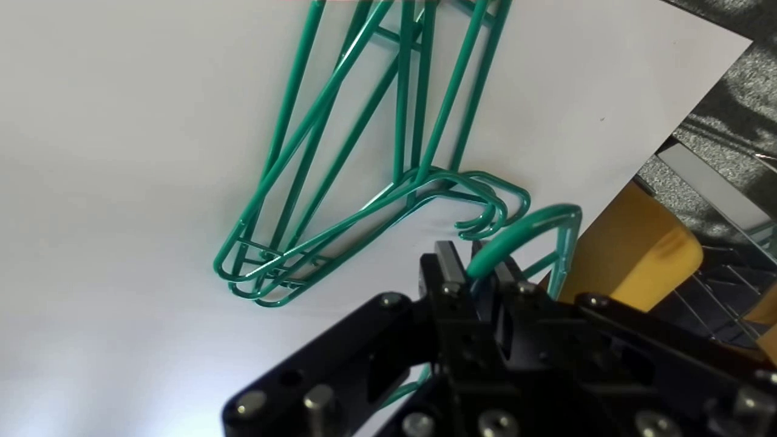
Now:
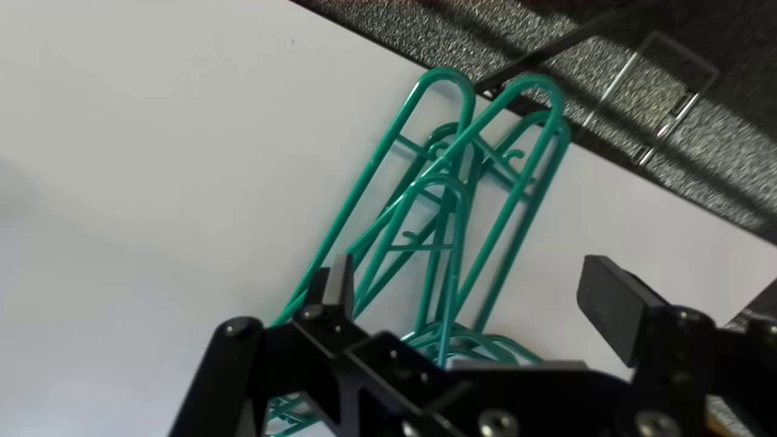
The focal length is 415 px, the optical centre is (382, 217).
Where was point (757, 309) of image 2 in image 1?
[707, 111]
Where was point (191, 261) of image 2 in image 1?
[148, 153]
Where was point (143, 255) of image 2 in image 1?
[93, 156]
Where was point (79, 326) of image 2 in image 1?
[55, 242]
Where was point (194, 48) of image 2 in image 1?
out of view
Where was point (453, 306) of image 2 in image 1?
[427, 150]
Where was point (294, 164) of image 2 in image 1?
[229, 20]
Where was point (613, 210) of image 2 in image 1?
[580, 18]
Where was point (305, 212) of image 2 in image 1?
[255, 77]
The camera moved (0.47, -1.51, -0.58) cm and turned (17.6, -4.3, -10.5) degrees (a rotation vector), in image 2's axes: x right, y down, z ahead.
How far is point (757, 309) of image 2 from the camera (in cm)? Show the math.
In image 1: (707, 111)
Lens distortion: small
Corrected for the turn = (707, 111) rotated by (-17.6, 4.3, 10.5) degrees = (760, 304)
Disparity in y = 304 − 309 = -5 px, too small to triangulate
Depth by eye ≈ 130.5 cm
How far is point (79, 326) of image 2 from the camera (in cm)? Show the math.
In image 1: (55, 242)
Lens distortion: small
Corrected for the turn = (55, 242) rotated by (-17.6, 4.3, 10.5) degrees = (79, 312)
Disparity in y = 312 − 326 = -14 px
Pixels from centre = 312 − 217 = 95 px
Depth = (focal length × move down − pixels from centre × move ahead) / disparity = (415 × (-1.51) − 95 × (-0.58)) / (-14) = (-626.65 − (-55.1)) / (-14) = -571.55 / (-14) = 40.8 cm
